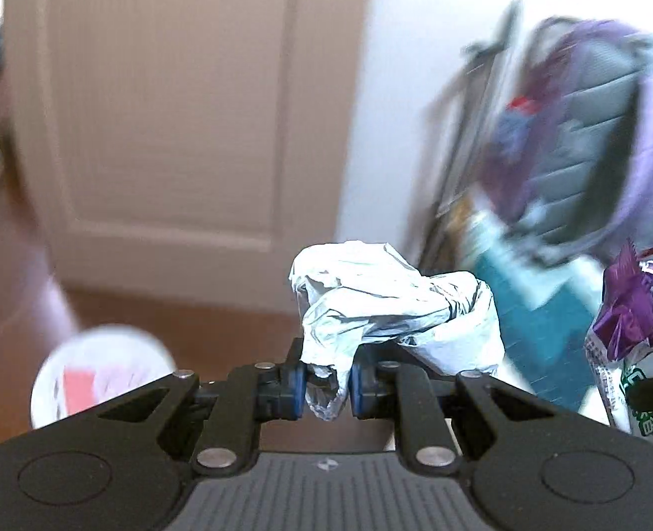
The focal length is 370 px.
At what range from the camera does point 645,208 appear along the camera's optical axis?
415 millimetres

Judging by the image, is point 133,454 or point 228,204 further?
point 228,204

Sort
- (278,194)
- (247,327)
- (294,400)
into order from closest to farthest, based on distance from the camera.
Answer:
1. (294,400)
2. (278,194)
3. (247,327)

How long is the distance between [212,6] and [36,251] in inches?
39.18

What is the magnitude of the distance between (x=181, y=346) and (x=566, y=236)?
80.9 centimetres

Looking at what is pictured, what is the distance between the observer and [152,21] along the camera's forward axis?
497 millimetres

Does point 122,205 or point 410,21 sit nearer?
point 410,21

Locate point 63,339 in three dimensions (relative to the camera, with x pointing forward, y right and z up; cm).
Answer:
(75.2, -65.8, -18.9)

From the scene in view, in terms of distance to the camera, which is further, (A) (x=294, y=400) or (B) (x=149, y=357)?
(B) (x=149, y=357)

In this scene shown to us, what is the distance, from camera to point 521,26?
49.3 cm

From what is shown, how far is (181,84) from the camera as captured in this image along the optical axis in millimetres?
578

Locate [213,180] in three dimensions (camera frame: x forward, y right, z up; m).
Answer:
(0.705, -0.226, 0.167)

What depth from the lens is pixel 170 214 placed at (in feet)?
2.477

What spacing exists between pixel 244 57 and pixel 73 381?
621mm

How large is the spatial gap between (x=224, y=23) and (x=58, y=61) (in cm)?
37.4

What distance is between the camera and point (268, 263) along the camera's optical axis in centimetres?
83.2

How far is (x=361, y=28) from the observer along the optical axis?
51.7 cm

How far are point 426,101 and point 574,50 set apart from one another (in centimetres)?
32.3

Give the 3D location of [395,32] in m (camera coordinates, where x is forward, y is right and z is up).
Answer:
(0.568, 0.124, 0.418)

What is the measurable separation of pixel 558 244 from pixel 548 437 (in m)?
0.552

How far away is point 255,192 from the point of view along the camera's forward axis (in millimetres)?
722

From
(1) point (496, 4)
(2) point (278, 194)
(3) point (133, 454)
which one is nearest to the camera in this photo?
(3) point (133, 454)

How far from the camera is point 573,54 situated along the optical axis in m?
0.361
